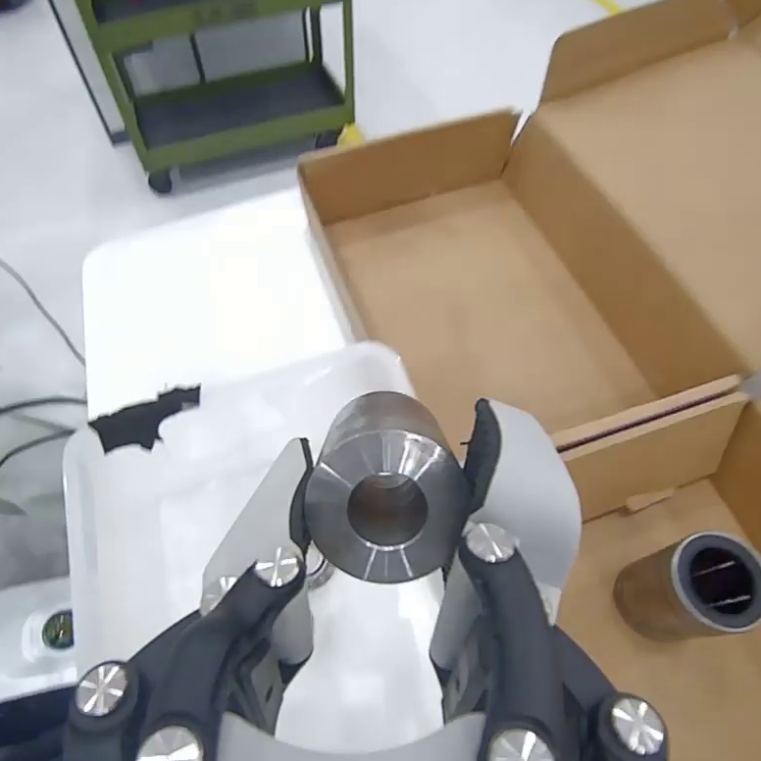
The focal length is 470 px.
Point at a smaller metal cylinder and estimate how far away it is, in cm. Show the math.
Position in the image: (702, 584)
Edges: (687, 538), (697, 635)
Apparent size = √((697 - 687)² + (635 - 538)²) = 98 px
Real size ≈ 4.9 cm
Distance = focal length · real size / apparent size = 470 · 4.9 / 98 = 23.5 cm
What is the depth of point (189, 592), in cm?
31.2
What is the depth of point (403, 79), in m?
1.532
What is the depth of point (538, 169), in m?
0.410
